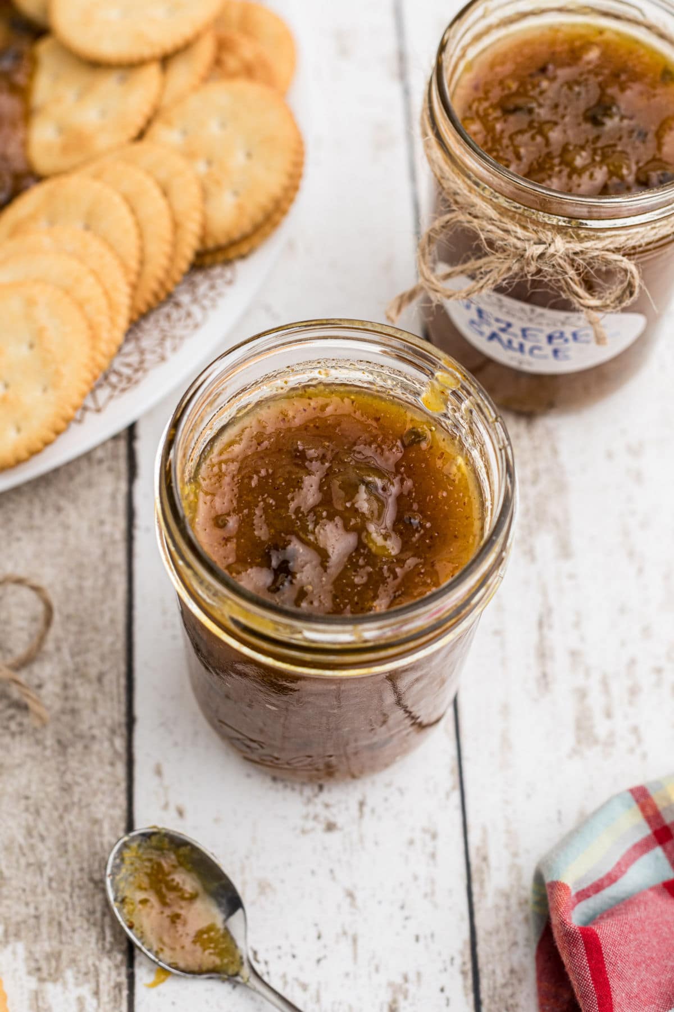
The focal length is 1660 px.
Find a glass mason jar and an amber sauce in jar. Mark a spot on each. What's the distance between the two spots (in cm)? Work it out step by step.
Glass mason jar: at (326, 656), depth ≈ 34.0 cm
Amber sauce in jar: at (337, 501), depth ≈ 36.0 cm
Offset across the image ≈ 3.2 cm
Depth offset = 36.0 - 34.0 = 2.0 cm
Straight-line distance = √(offset across the image² + depth offset²) = √(3.2² + 2.0²) = 3.8 cm
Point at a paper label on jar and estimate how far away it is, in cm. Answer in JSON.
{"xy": [538, 332], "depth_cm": 42.2}
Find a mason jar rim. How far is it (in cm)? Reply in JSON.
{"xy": [298, 615], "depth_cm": 33.2}
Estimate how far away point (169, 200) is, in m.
0.463
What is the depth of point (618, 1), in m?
0.427
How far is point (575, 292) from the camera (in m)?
0.399
